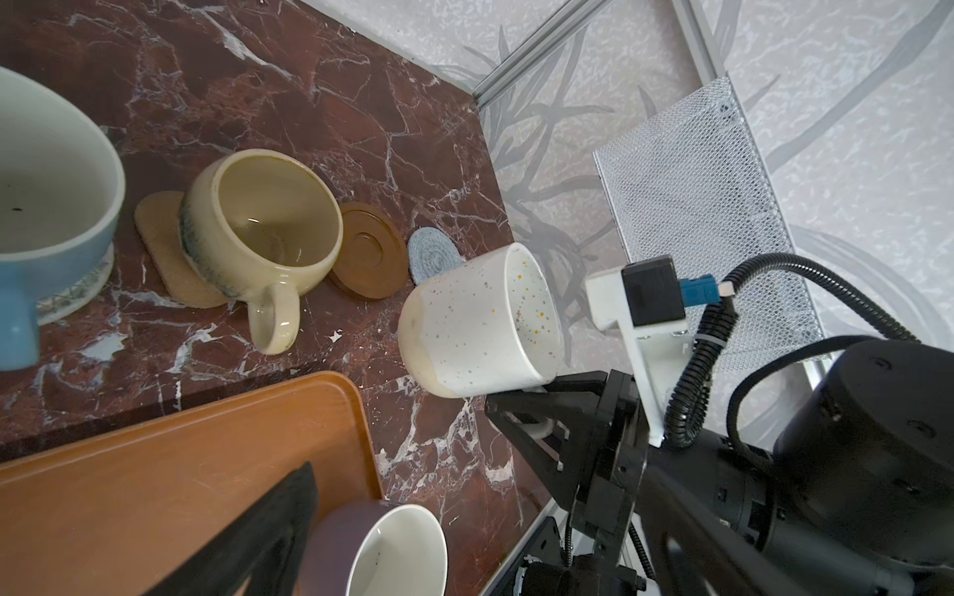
The longest side of the white cup at (474, 325) is approximately 121 millimetres.
The real-world width of the white cup at (474, 325) is close to 80 millimetres.
In camera coordinates, the white cup at (474, 325) has a depth of 198 millimetres.
